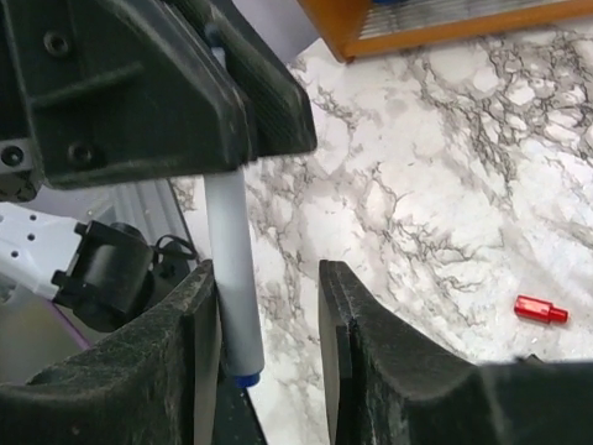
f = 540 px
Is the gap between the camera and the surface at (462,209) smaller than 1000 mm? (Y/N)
Y
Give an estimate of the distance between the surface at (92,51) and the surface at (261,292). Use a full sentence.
A string stretched from the surface at (92,51) to the surface at (261,292) would measure 411 mm.
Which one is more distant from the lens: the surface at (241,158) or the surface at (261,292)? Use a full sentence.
Comparing the surface at (261,292) and the surface at (241,158), the more distant object is the surface at (261,292).
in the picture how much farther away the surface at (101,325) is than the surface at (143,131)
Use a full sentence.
Along the optical axis, the surface at (101,325) lies beyond the surface at (143,131) by 366 mm.
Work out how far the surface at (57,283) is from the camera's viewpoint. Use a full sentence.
The surface at (57,283) lies at roughly 445 mm from the camera.
